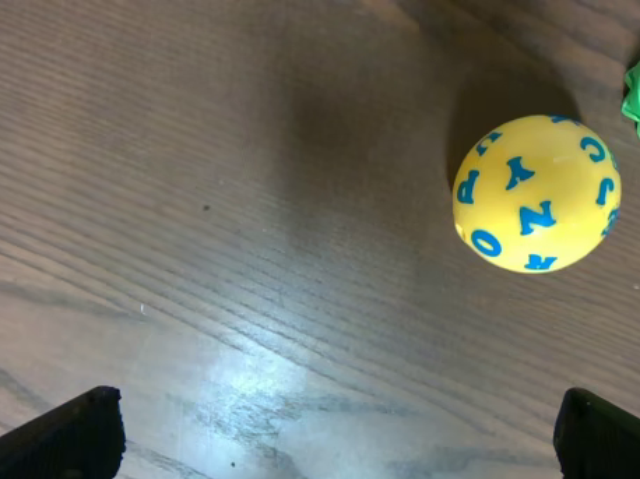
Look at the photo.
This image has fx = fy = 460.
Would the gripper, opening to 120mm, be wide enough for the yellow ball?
Yes.
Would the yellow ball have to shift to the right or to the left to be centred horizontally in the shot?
Left.
